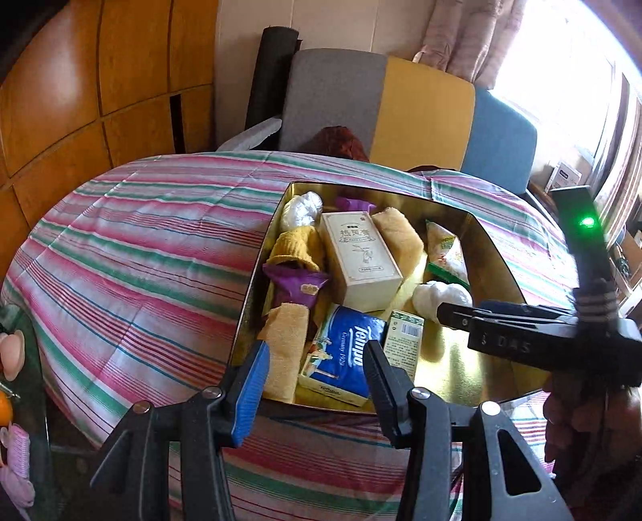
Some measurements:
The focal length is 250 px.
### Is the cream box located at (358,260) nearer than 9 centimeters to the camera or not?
no

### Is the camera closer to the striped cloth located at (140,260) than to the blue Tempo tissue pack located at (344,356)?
no

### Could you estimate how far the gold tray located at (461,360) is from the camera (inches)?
around 8.1 inches

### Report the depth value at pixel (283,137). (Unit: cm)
around 89.1 centimeters

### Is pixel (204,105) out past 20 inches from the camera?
yes

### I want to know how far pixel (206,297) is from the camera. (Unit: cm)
around 23.4 centimeters

